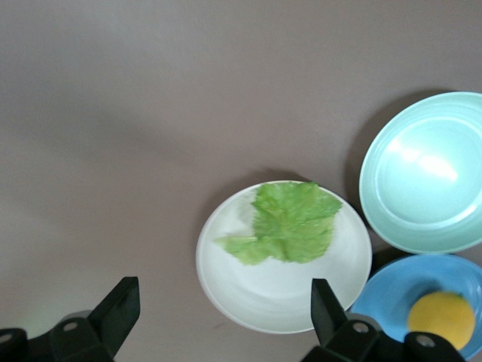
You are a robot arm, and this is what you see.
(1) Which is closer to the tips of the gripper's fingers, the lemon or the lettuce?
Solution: The lettuce.
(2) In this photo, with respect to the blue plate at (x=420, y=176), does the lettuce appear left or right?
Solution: Left.
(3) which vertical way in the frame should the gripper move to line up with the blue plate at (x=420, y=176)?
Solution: Up.
